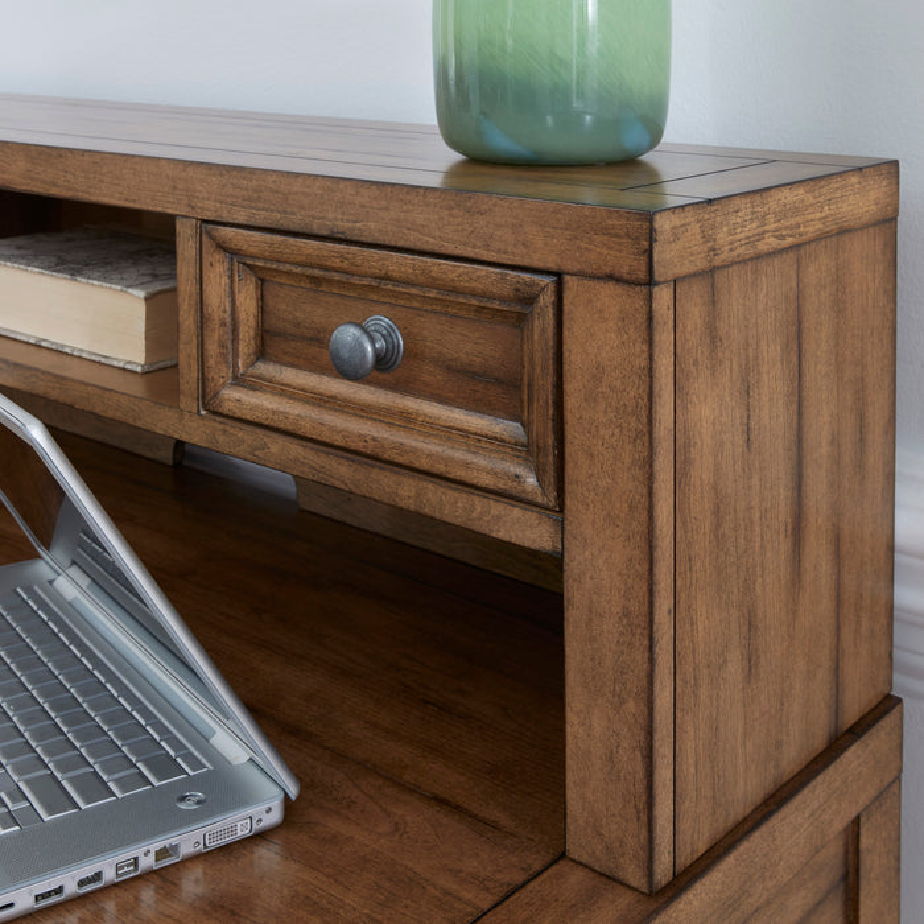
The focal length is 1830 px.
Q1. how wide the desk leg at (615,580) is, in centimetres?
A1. Close to 4.5 cm.

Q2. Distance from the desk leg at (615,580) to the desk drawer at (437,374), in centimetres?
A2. About 13.9 cm.

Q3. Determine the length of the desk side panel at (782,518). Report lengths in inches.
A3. About 12.0 in.

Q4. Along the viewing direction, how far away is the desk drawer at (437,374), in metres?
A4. Somewhere near 0.889 m.

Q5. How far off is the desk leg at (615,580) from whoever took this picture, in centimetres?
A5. Close to 82.9 cm.

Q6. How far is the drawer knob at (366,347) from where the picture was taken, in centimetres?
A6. Close to 89.3 cm.

